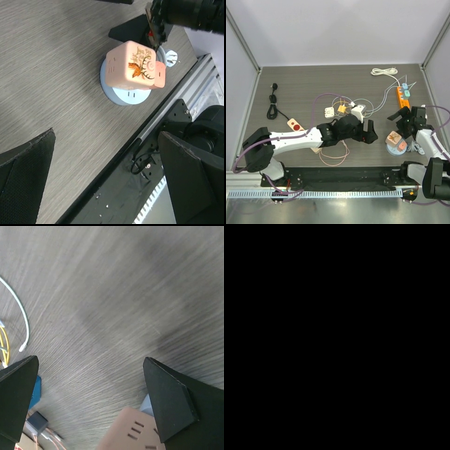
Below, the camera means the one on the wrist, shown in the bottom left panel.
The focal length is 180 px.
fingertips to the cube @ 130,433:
0.063m
